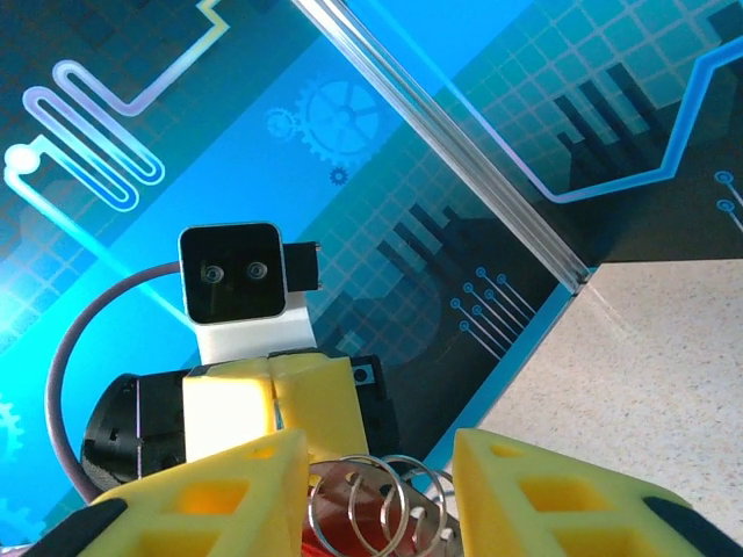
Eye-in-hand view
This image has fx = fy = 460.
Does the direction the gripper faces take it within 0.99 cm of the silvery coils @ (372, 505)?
no
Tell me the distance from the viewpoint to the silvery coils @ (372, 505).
around 10.4 cm
